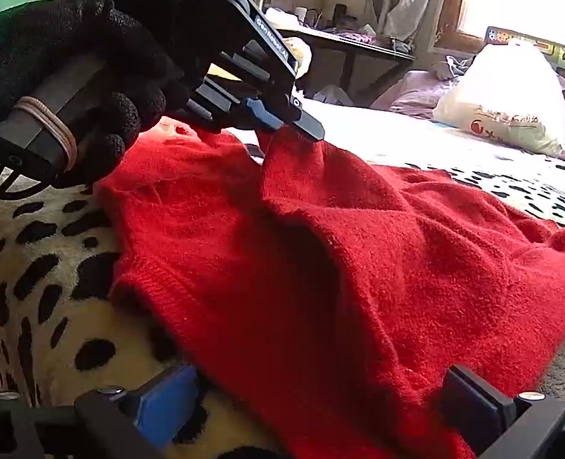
[INFO] sensor-to-pixel column 231, row 338 distance (mm): 172
[INFO] closer one (pixel column 101, row 379, pixel column 492, row 86): pixel column 101, row 379
[INFO] lens-to-pixel column 321, row 81 distance (mm): 2457
[INFO] pixel column 411, row 172 vs pixel column 421, row 31 closest: pixel column 411, row 172
